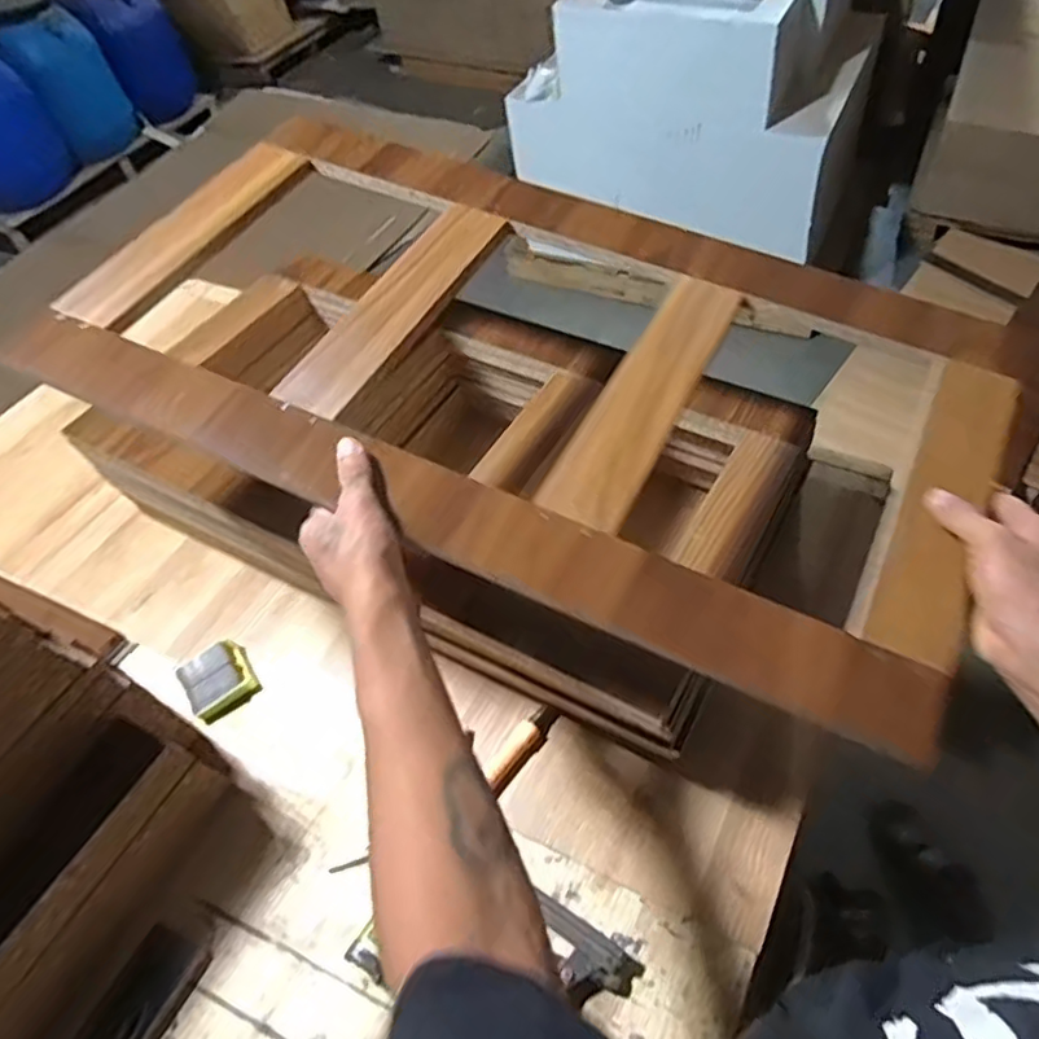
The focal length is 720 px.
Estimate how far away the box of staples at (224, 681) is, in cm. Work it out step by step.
Endpoints: (186, 698), (250, 661)
Real size: about 7.8 cm
Apparent size = sqrt((250 - 186)^2 + (698 - 661)^2) = 74 px
Distance from the camera = focal length * real size / apparent size = 720 * 7.8 / 74 = 75.9 cm
